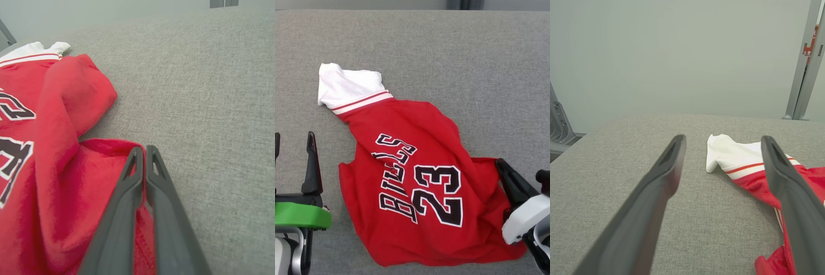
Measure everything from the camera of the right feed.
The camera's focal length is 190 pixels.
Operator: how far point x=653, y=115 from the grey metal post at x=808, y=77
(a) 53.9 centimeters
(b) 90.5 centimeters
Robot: (a) 53.9 centimeters
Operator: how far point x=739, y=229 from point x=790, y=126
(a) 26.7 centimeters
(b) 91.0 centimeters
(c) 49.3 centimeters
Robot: (a) 26.7 centimeters
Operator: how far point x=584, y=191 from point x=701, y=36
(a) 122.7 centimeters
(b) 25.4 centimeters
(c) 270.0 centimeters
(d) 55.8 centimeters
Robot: (d) 55.8 centimeters
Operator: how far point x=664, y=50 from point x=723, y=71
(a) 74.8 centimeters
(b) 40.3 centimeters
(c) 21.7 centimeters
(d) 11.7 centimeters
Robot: (c) 21.7 centimeters
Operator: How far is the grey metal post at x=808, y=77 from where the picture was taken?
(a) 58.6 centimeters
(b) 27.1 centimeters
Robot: (a) 58.6 centimeters
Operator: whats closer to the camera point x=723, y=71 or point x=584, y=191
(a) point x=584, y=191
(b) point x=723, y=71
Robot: (a) point x=584, y=191
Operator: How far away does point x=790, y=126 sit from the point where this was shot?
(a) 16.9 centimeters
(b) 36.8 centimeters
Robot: (b) 36.8 centimeters
